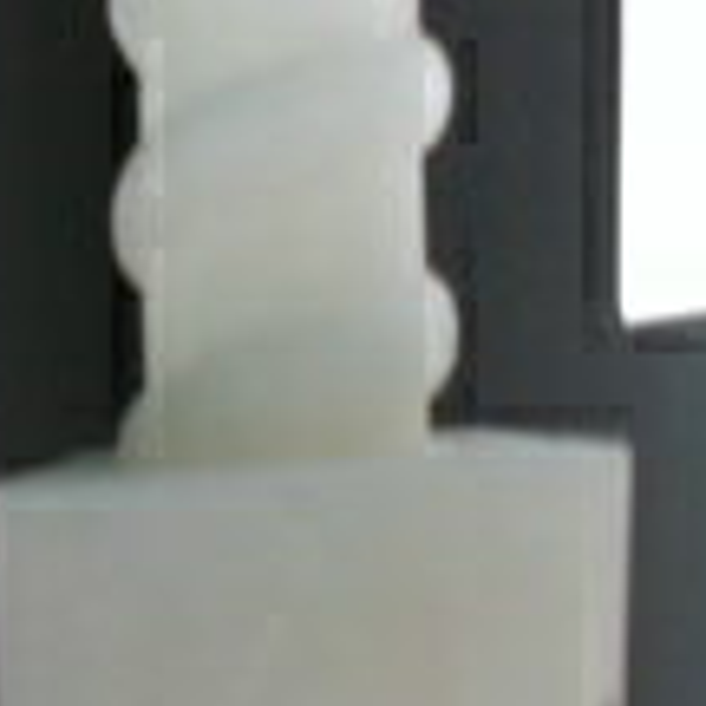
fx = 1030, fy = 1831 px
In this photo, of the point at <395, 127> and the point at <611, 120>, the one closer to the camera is the point at <395, 127>.
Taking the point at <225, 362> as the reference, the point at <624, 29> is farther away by 0.031 m.
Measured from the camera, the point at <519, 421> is 0.104 m away.
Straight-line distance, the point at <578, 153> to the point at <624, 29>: 0.007 m.
